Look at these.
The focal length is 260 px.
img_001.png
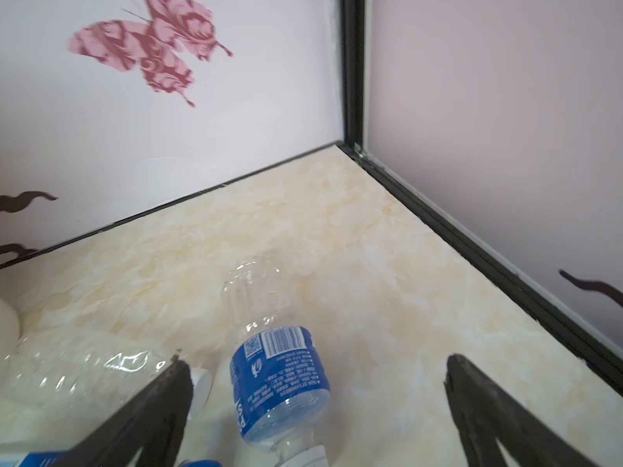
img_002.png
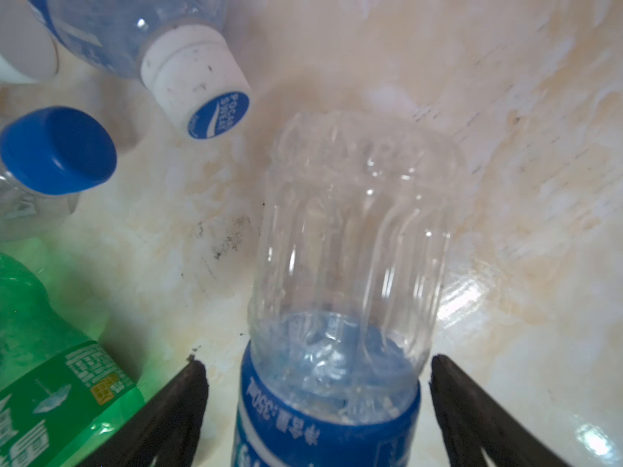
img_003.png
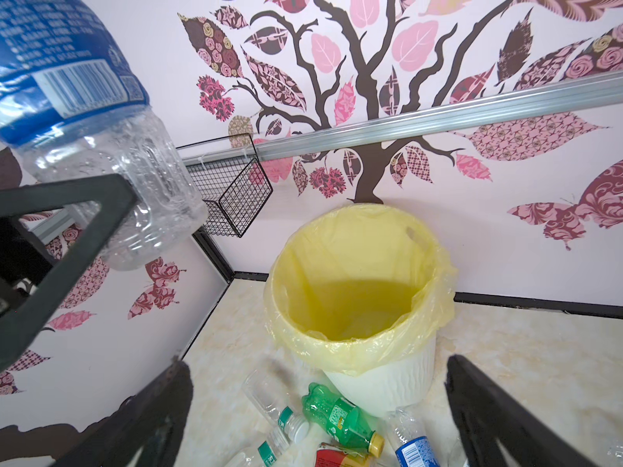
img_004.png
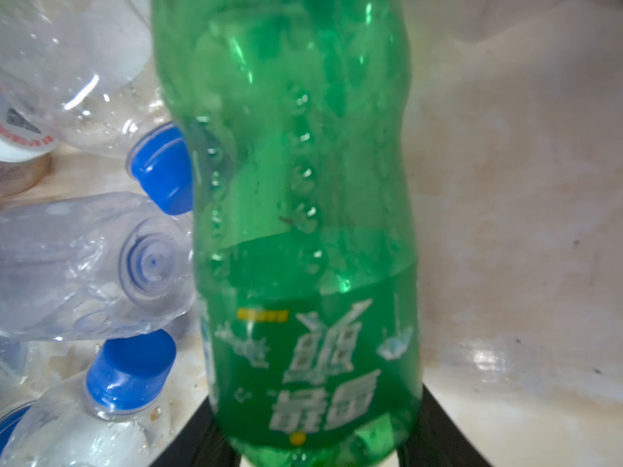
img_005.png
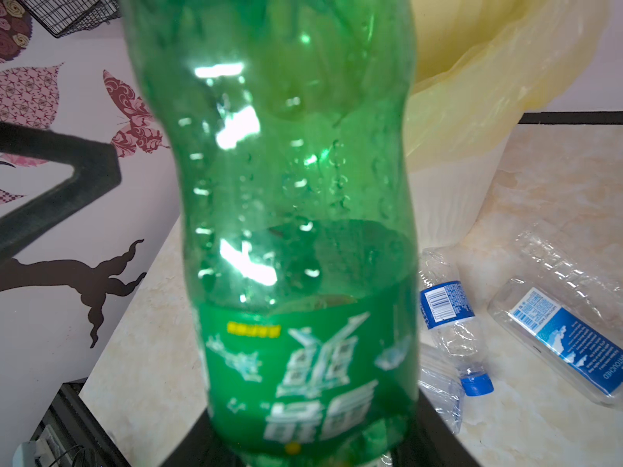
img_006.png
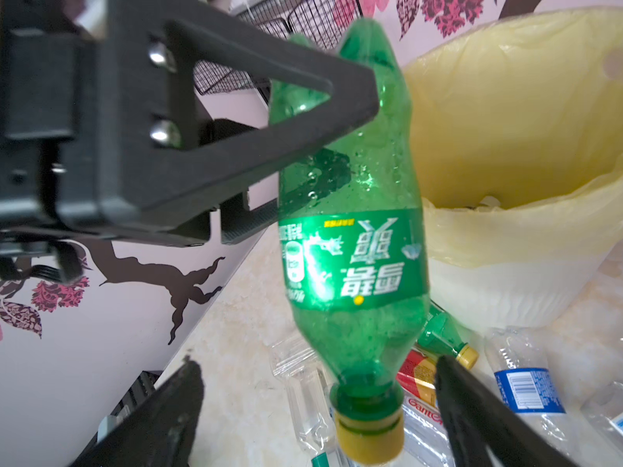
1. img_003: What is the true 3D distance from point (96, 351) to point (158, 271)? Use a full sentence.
Measured in 3D, the distance from point (96, 351) to point (158, 271) is 215 millimeters.
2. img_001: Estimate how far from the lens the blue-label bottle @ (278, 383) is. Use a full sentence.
The estimated depth of the blue-label bottle @ (278, 383) from the camera is 166 millimeters.
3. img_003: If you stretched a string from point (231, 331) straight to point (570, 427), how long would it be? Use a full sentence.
Between point (231, 331) and point (570, 427), the distance is 734 millimeters.
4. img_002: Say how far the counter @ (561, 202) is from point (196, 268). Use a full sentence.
distance from the counter @ (561, 202) to point (196, 268) is roughly 173 millimeters
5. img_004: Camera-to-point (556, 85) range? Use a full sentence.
Along the camera's viewing axis, point (556, 85) is 79 millimeters out.
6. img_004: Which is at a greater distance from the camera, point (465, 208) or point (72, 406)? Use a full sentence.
Between point (465, 208) and point (72, 406), the one lying at greater depth is point (72, 406).
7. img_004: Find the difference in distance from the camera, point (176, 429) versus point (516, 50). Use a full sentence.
The offset in depth of point (176, 429) relative to point (516, 50) is 73 millimeters.
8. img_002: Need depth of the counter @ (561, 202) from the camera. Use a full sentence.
As far as I can tell, the counter @ (561, 202) is 110 millimeters from the camera.
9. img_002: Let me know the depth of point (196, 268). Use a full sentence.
The camera is separated from point (196, 268) by 139 millimeters.
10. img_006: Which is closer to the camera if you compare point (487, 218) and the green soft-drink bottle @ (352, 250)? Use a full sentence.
Weighing point (487, 218) against the green soft-drink bottle @ (352, 250) for camera distance, the nearer is the green soft-drink bottle @ (352, 250).
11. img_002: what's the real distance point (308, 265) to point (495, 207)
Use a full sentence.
Measured in 3D, the distance from point (308, 265) to point (495, 207) is 89 millimeters.
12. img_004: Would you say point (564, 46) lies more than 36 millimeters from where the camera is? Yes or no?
yes
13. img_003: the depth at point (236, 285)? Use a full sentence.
The picture puts point (236, 285) at a depth of 913 millimeters.
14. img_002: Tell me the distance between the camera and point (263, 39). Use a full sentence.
The distance from the camera to point (263, 39) is 119 millimeters.
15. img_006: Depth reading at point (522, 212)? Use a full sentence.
The distance between the lens and point (522, 212) is 164 millimeters.
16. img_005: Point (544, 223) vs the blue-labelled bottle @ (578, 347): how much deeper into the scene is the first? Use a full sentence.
From the viewpoint, point (544, 223) is farther than the blue-labelled bottle @ (578, 347) by approximately 95 millimeters.
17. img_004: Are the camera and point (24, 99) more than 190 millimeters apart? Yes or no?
no
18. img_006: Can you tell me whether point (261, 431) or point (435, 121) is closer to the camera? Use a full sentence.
From the camera's viewpoint, the closer of point (261, 431) and point (435, 121) is point (435, 121).
